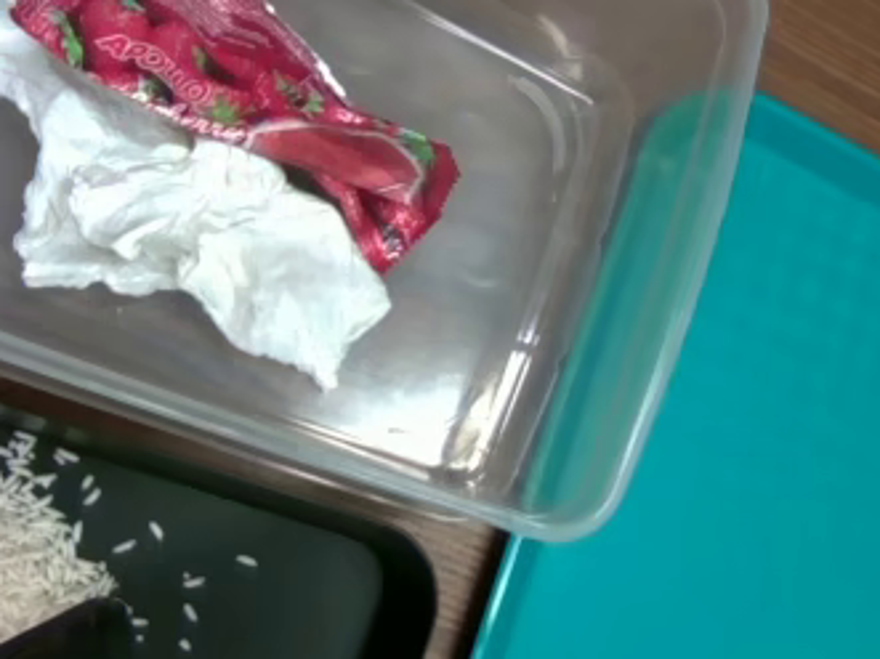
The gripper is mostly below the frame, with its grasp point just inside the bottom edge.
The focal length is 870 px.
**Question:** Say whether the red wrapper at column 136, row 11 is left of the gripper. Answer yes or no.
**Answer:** yes

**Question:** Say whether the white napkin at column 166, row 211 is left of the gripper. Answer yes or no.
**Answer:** yes

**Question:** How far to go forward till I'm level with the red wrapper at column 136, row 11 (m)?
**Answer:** Roughly 0.197 meters ahead of the tips.

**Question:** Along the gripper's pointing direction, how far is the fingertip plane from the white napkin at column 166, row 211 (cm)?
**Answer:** Close to 17.7 centimeters.

